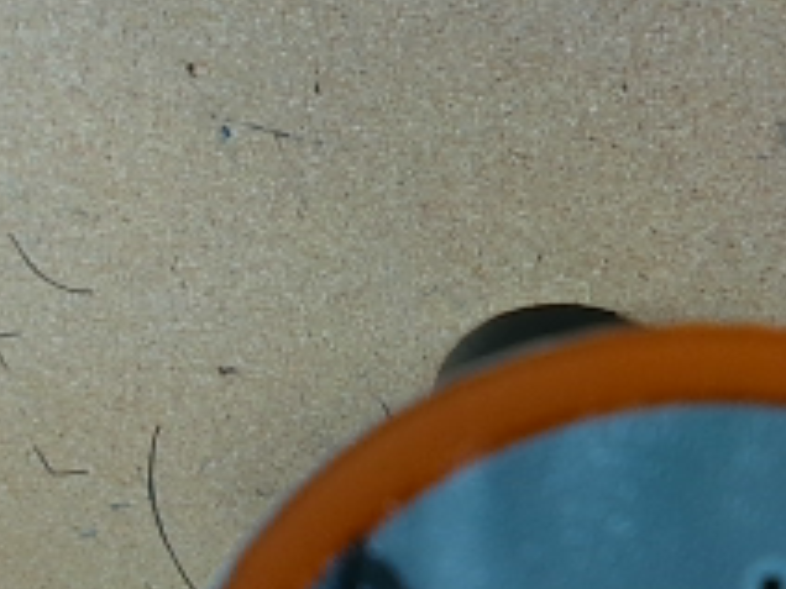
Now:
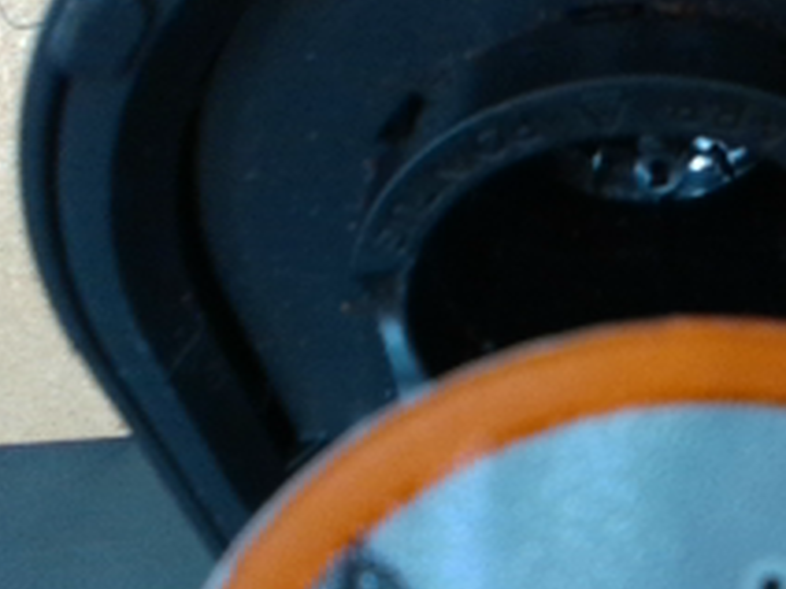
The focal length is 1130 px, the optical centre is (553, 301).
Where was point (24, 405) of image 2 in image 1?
out of view
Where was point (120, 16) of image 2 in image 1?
out of view
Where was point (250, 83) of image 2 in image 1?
out of view
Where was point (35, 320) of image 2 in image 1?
out of view
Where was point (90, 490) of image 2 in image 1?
out of view
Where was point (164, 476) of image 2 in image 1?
out of view
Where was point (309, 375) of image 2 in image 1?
out of view
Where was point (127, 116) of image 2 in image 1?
out of view
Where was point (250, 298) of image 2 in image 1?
out of view
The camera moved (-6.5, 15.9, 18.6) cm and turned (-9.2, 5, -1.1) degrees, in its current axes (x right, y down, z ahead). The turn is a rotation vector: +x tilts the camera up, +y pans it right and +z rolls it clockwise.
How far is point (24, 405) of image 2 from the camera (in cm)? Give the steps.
Same point in image 1: out of view, so can't triangulate
Estimated depth ≈ 57.3 cm
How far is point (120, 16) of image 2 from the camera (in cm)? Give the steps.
Same point in image 1: out of view, so can't triangulate
Estimated depth ≈ 9.1 cm
